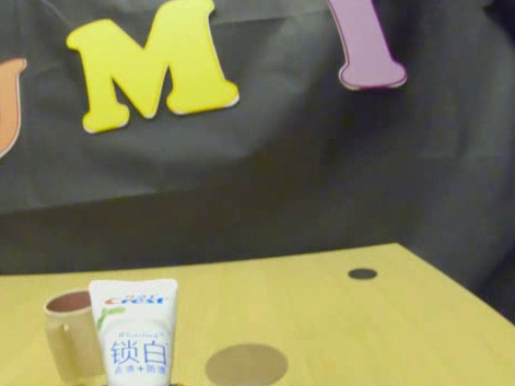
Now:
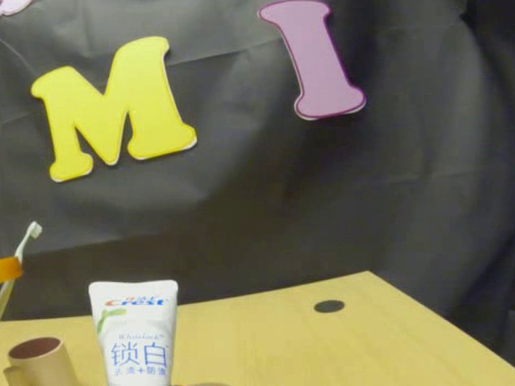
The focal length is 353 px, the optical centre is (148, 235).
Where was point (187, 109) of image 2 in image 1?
[231, 68]
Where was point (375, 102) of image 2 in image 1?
[415, 80]
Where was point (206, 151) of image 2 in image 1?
[247, 110]
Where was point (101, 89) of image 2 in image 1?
[141, 43]
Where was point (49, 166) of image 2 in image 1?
[83, 116]
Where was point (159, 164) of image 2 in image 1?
[198, 120]
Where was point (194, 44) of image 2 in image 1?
[239, 7]
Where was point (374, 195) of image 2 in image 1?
[408, 169]
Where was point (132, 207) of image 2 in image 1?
[169, 161]
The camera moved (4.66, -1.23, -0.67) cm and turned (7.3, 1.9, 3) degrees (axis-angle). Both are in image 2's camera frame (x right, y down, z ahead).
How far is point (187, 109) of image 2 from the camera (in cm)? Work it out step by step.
Same point in image 1: (231, 68)
Lens distortion: too large to triangulate
Depth ≈ 69.1 cm
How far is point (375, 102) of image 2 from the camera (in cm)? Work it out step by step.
Same point in image 1: (415, 80)
Lens distortion: too large to triangulate
Depth ≈ 54.0 cm
